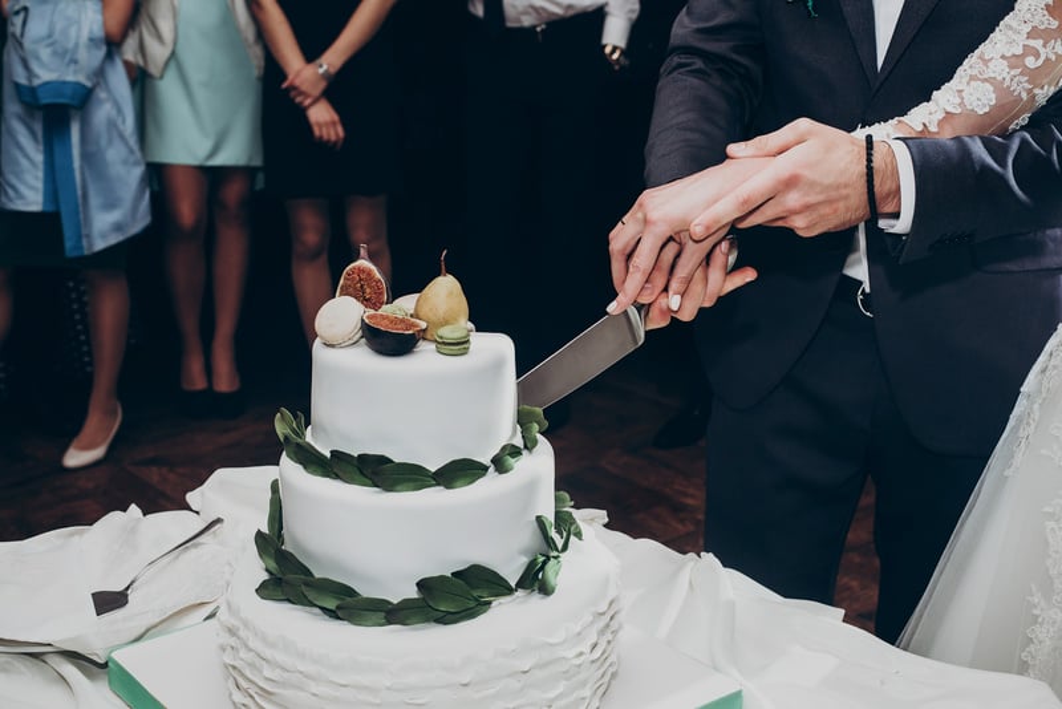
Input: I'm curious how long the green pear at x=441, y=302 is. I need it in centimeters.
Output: 6.7 cm.
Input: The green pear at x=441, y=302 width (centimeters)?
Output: 3.9 cm.
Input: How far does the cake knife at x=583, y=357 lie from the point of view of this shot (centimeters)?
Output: 146.1 cm.
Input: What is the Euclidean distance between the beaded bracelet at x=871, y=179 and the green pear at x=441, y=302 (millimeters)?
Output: 427 mm.
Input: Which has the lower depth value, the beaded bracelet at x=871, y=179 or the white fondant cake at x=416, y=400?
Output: The white fondant cake.
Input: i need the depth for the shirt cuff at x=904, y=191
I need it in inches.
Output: 58.9 in.
